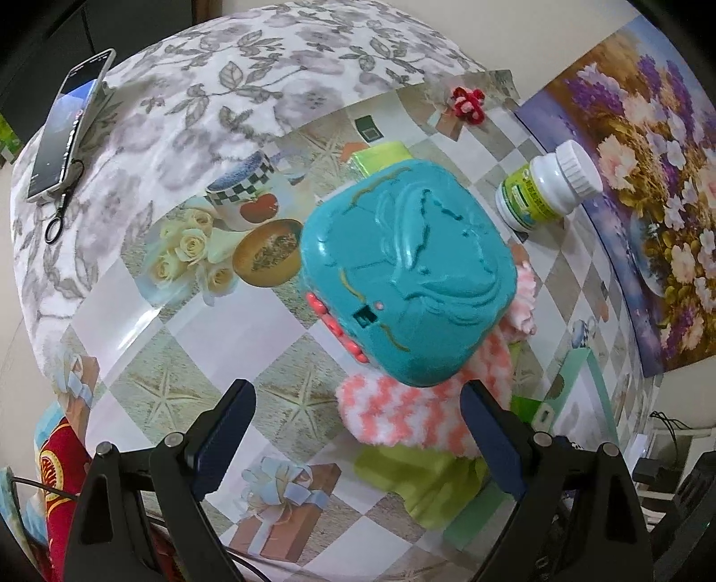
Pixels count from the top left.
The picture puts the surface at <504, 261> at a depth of 10.7 centimetres.
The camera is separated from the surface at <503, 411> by 8.2 centimetres.
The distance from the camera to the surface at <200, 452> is 6.2 centimetres.
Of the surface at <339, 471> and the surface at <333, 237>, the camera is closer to the surface at <333, 237>.
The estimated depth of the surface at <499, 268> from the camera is 10.5 centimetres.
